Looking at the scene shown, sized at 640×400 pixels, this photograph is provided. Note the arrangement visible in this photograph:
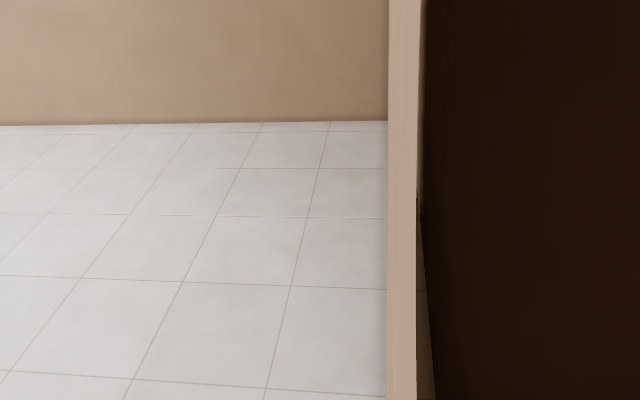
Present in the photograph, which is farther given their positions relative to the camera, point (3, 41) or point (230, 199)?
point (3, 41)

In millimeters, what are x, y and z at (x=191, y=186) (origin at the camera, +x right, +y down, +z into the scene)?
(-462, -49, 1667)

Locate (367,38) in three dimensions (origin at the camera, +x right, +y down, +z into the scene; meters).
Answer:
(0.185, -0.630, 1.809)

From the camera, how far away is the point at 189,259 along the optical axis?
52.63 inches

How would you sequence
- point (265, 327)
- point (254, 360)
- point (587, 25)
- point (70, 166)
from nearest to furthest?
point (587, 25)
point (254, 360)
point (265, 327)
point (70, 166)

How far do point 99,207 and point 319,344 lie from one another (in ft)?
3.215

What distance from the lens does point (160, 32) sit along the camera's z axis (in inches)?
74.66

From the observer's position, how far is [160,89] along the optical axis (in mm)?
2043

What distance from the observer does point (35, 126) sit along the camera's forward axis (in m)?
2.226

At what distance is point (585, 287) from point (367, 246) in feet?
3.585

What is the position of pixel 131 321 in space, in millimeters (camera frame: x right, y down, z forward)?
(-471, 304, 1158)

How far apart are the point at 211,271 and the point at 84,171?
87.6 cm

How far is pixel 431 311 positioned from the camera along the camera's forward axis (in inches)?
40.67

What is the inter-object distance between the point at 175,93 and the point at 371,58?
871 millimetres

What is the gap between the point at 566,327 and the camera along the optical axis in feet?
0.859

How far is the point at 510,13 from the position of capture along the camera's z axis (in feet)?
1.276

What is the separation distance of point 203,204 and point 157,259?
0.922 feet

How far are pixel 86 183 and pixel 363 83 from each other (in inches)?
45.28

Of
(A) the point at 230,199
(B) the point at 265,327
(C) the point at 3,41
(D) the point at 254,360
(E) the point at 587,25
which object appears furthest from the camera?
(C) the point at 3,41

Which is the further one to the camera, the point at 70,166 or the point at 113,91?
the point at 113,91

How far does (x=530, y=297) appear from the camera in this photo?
1.074ft

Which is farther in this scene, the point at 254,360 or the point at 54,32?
the point at 54,32

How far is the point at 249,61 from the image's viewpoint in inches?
75.60
